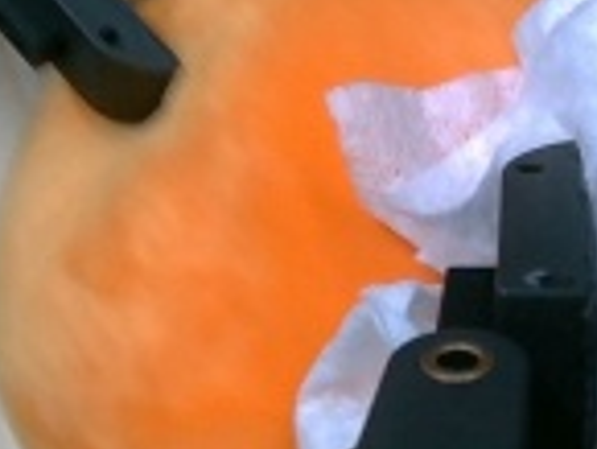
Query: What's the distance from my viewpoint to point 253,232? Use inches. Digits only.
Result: 4.8
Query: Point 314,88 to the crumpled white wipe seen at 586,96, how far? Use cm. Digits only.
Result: 4.5
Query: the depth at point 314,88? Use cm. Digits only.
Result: 13.4
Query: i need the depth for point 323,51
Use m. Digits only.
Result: 0.136
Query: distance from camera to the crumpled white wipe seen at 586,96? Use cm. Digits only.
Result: 10.2
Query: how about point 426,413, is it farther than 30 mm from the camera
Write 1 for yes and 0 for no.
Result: 1
